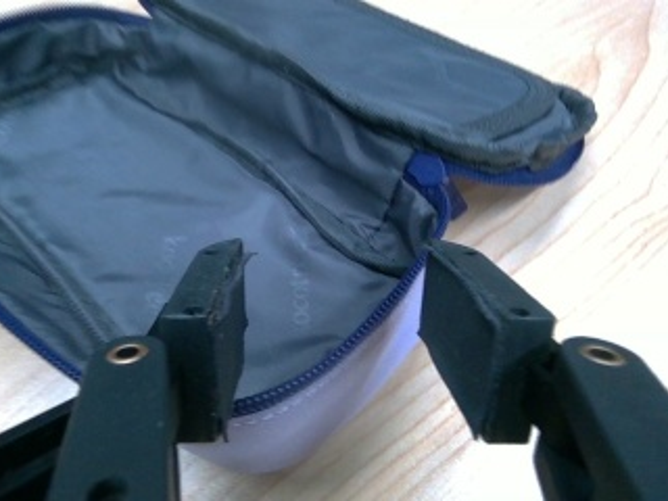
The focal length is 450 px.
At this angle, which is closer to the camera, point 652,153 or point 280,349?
point 280,349

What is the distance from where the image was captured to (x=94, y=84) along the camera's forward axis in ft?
0.704

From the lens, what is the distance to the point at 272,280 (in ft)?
0.547

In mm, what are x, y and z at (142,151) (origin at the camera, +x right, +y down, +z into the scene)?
(-87, -45, 198)

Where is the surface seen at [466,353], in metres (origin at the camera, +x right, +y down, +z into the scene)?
(0.023, 0.018, 0.082)

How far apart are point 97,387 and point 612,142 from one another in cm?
22.3

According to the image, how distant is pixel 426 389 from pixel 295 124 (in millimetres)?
112

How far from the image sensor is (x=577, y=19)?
25.3cm

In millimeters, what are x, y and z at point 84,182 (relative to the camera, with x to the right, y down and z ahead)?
(-109, -30, 188)

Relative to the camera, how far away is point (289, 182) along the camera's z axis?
18.6 centimetres

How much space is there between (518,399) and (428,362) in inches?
3.26

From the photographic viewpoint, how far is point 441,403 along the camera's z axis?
0.150 metres

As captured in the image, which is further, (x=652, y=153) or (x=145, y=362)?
(x=652, y=153)

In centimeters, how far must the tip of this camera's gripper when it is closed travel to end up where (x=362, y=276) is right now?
5.5

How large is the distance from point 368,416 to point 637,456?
0.102 meters

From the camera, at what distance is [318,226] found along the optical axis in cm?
17.6

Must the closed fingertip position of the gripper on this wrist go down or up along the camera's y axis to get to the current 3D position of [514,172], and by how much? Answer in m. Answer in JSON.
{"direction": "up", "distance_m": 0.036}

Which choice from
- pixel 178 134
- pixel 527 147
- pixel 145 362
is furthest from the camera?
pixel 178 134

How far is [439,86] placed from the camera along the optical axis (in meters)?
0.182

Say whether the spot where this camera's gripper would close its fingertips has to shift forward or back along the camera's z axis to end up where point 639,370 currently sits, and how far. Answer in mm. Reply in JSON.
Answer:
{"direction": "back", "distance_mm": 49}

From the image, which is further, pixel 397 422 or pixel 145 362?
pixel 397 422

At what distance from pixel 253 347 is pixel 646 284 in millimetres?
141

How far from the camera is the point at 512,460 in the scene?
142 millimetres

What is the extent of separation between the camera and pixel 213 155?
19.7 centimetres

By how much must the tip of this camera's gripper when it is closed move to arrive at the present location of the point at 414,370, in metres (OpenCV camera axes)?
(0.028, 0.033, 0.041)

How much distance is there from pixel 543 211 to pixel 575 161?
0.024 m

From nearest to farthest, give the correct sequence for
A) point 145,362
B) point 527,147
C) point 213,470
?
point 145,362
point 213,470
point 527,147
